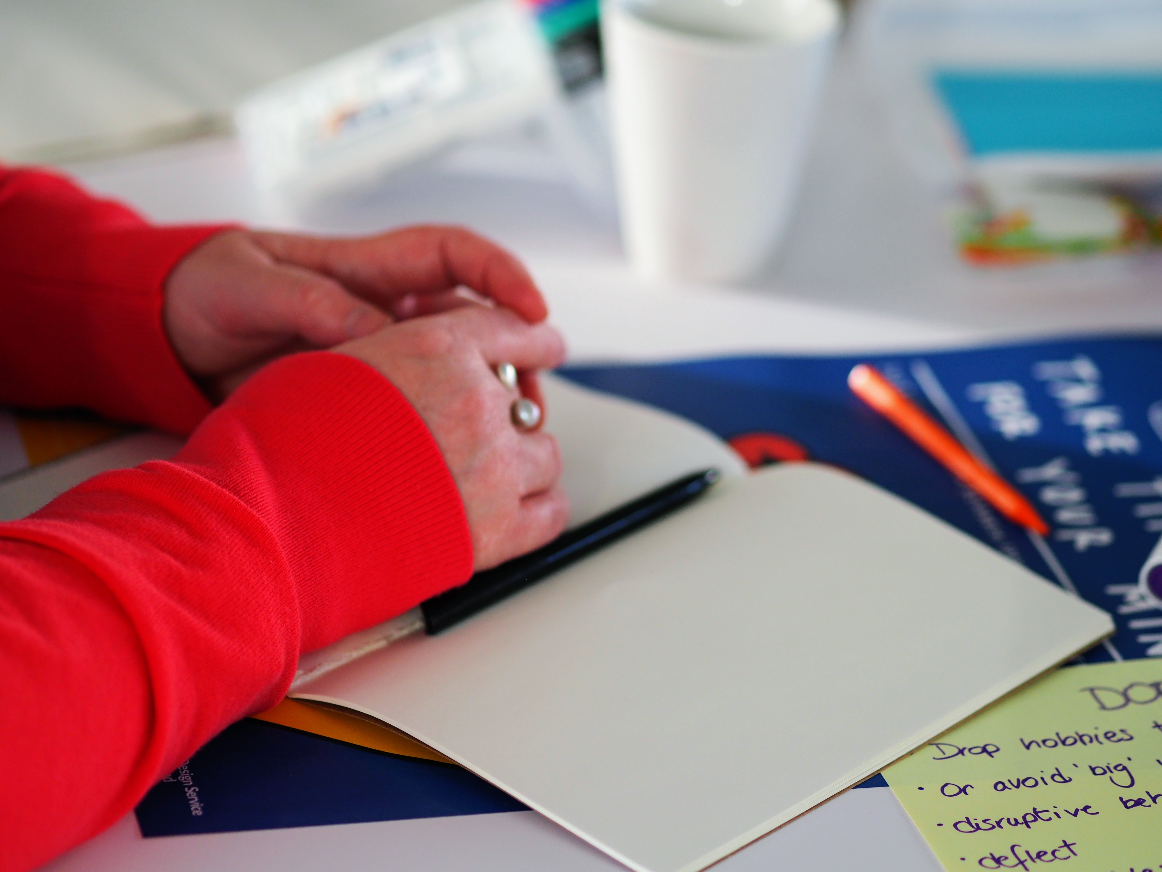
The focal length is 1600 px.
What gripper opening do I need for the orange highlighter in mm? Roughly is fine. Somewhere near 11 mm.
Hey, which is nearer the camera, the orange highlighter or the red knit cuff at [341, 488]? Going with the red knit cuff.
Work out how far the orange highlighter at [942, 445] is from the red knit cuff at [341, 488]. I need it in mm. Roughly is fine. Roughly 259 mm.
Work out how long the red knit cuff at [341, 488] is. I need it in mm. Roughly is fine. Best guess, 93 mm.
